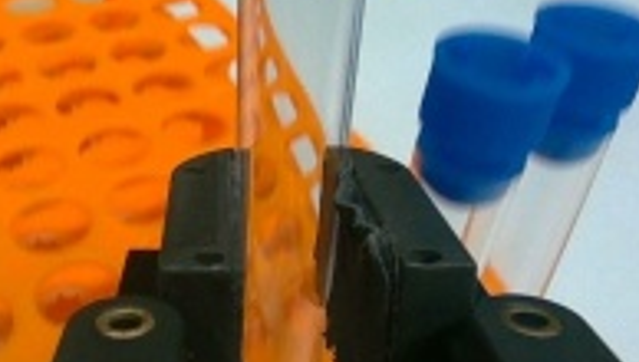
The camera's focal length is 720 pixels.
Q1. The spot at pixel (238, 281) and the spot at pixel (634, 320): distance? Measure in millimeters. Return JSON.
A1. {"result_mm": 178}

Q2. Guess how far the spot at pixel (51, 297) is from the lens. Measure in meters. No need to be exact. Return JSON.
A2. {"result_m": 0.14}

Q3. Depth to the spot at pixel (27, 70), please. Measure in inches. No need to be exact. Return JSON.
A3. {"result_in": 8}

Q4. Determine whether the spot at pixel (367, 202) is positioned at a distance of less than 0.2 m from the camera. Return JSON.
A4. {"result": true}

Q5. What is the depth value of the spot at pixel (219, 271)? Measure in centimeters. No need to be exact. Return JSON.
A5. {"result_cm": 8}

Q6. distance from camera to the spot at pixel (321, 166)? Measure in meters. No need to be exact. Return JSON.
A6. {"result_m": 0.08}

